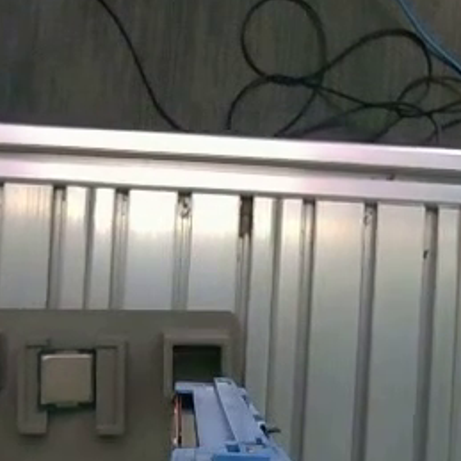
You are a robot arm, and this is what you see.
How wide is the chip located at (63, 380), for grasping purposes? Roughly 32 mm.
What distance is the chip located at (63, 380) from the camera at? Roughly 431 mm.
